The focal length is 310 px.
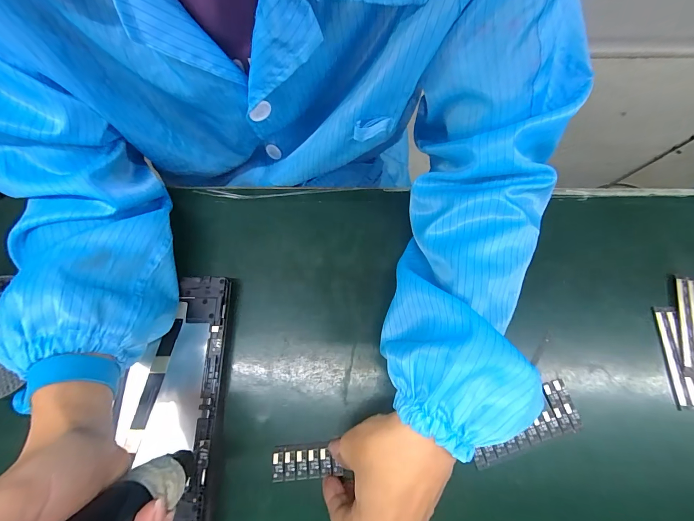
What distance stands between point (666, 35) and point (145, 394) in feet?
3.791

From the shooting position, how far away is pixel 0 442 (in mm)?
308

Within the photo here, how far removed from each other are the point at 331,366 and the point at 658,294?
31.7 centimetres

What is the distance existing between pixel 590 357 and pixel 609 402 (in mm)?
38

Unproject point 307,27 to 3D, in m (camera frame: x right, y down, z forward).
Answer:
(-0.023, -0.137, 0.186)

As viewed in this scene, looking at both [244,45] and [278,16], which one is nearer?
[278,16]

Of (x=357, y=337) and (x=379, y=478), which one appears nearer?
(x=379, y=478)

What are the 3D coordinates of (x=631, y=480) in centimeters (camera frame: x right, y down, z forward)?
(23.8, 18.4, 26.4)

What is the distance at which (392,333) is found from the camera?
246 mm

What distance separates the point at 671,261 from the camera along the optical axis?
0.305 metres

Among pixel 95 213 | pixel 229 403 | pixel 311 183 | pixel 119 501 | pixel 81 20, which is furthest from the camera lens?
pixel 311 183

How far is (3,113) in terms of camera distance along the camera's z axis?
216 mm

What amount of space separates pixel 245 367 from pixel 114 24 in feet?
0.901

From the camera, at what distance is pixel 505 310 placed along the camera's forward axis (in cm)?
22.2

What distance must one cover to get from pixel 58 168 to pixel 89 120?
0.163 ft

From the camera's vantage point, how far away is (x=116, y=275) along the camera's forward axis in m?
0.245

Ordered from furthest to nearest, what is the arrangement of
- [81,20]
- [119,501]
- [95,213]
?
[95,213]
[81,20]
[119,501]

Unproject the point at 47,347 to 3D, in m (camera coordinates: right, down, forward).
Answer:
(-0.188, 0.055, 0.198)

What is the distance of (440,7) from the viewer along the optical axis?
17.5 centimetres

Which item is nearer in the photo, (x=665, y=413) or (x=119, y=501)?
(x=119, y=501)

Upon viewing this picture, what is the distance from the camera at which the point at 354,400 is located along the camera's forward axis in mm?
284

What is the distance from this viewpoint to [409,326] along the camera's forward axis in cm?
23.6

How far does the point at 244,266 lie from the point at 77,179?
14.9 cm
